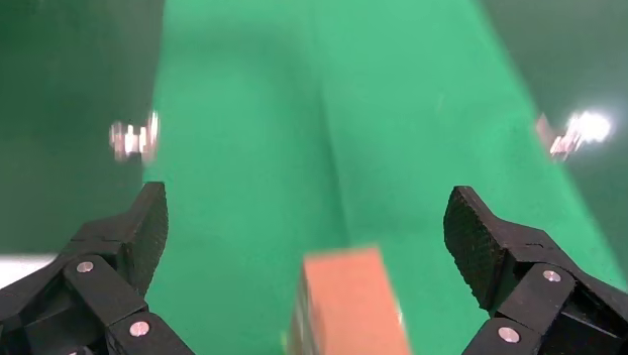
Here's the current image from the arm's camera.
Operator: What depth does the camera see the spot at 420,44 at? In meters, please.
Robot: 0.740 m.
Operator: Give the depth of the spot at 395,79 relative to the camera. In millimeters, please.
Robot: 699 mm.
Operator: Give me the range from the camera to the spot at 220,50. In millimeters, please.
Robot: 717 mm.
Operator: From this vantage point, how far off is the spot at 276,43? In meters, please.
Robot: 0.727 m.
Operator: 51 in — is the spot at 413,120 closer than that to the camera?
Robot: Yes.
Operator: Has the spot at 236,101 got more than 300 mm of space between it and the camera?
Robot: Yes.
